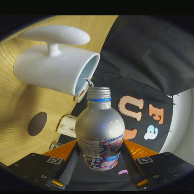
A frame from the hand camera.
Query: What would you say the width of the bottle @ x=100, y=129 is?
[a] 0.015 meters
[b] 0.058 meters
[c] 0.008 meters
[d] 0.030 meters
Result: [b]
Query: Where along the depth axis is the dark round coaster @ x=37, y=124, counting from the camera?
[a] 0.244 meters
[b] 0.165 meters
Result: [a]
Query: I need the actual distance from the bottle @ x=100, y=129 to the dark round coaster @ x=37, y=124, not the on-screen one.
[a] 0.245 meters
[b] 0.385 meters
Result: [a]
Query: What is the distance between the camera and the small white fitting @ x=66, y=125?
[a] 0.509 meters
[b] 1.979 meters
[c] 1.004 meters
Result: [a]
